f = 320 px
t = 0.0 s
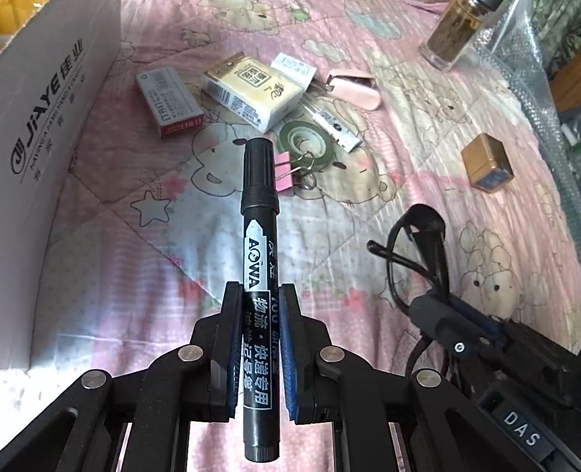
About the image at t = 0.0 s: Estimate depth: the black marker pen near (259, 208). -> ~12.4 cm
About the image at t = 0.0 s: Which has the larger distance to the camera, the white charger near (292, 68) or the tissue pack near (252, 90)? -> the white charger
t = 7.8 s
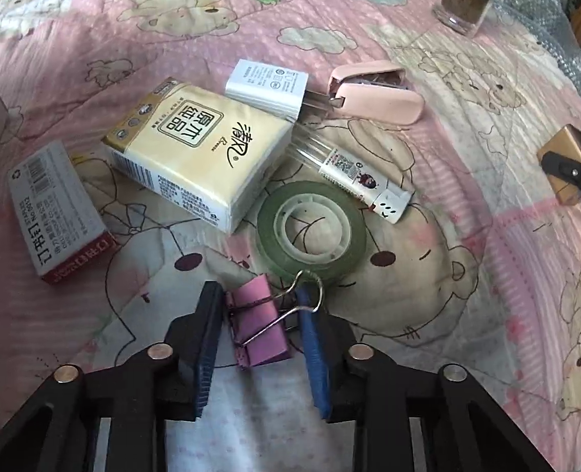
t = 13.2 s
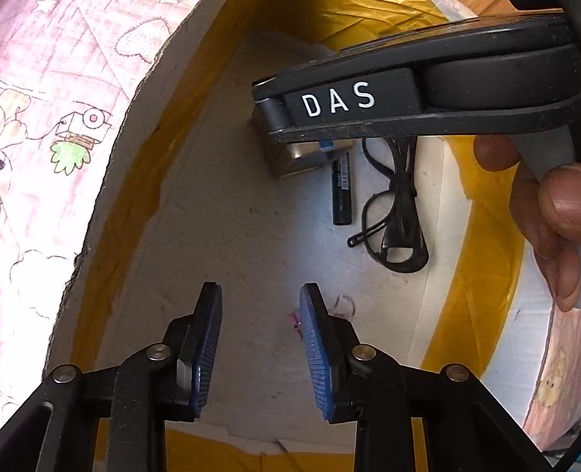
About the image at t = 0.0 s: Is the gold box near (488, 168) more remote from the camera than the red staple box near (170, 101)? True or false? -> true
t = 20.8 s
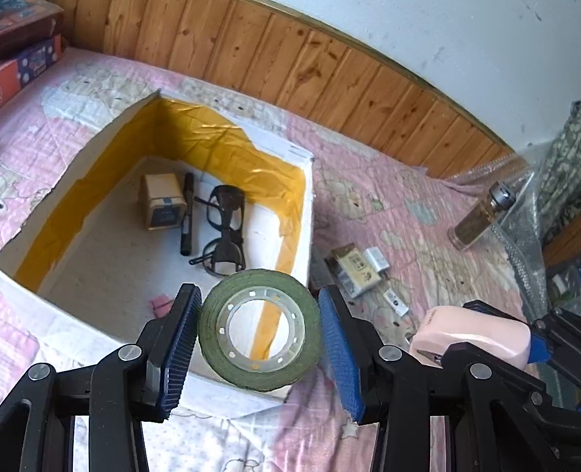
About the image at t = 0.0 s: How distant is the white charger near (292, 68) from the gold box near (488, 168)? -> ~23.0 cm
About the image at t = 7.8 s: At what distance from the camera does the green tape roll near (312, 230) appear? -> ~14.0 cm
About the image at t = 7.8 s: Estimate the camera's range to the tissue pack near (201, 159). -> ~12.0 cm
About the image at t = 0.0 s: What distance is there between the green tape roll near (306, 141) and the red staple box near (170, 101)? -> ~11.6 cm
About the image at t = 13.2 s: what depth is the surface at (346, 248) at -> ~22.5 cm
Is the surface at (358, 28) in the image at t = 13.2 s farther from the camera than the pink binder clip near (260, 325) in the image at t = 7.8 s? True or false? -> true
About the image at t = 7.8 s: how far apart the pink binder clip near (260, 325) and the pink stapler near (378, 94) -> ~14.2 cm
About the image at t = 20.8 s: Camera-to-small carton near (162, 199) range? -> ~33.1 cm
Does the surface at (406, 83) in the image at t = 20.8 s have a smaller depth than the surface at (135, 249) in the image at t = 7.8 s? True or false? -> false
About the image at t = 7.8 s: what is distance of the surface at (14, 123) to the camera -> ~13.6 cm
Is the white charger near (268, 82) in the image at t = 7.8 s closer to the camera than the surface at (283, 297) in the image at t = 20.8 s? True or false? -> false
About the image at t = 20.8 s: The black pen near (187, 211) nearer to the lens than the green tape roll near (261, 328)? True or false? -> false
